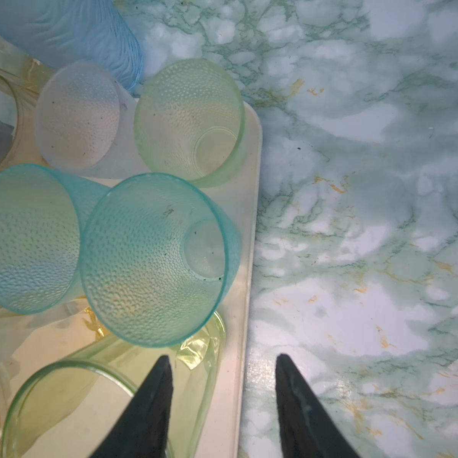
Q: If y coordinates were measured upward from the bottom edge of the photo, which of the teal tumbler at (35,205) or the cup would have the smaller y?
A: The teal tumbler
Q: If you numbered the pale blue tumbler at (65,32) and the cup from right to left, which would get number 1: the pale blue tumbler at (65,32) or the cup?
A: The cup
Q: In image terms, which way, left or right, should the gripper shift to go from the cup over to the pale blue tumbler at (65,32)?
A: Left
